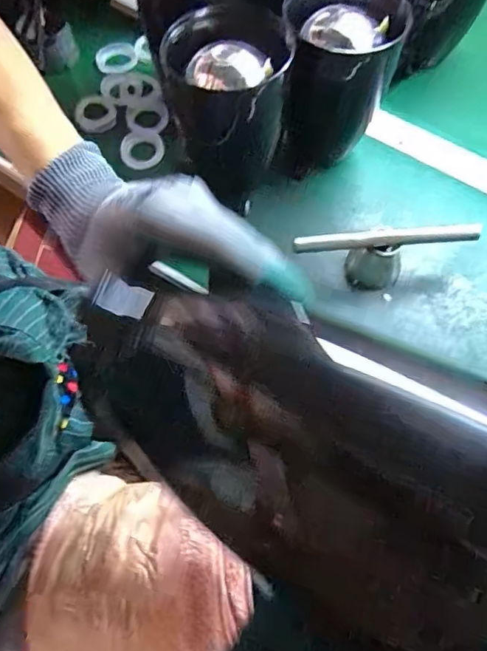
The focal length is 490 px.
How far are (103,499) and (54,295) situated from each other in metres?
0.183

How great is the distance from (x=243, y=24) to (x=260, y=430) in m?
0.458

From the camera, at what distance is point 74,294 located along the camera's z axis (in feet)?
1.544

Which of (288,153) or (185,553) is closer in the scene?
(185,553)

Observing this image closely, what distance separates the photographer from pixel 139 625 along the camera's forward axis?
345 mm

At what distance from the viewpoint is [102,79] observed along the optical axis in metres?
0.710

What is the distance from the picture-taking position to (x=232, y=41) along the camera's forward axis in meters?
0.495

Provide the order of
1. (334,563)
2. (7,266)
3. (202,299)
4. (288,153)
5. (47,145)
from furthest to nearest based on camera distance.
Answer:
(288,153) → (7,266) → (47,145) → (202,299) → (334,563)

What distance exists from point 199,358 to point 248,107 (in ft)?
1.425

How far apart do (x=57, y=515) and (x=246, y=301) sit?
0.913 ft

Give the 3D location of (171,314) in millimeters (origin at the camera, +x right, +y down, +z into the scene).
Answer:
(-37, -6, 253)

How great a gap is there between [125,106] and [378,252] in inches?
16.30

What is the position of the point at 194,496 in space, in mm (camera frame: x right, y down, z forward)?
(-23, 78, 232)

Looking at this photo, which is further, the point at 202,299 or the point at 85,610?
the point at 85,610

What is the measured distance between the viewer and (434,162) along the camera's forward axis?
653 mm

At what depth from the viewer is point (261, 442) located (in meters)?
0.219

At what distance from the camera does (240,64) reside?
483 mm

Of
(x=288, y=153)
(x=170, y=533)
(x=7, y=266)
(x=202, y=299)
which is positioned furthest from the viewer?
(x=288, y=153)

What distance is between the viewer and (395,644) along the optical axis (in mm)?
183

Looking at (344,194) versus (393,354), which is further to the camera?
(344,194)

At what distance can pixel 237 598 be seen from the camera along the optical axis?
33.1 centimetres

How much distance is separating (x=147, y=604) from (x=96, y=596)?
1.67 inches

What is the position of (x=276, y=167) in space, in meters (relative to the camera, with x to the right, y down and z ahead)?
(0.043, -0.209, 0.645)
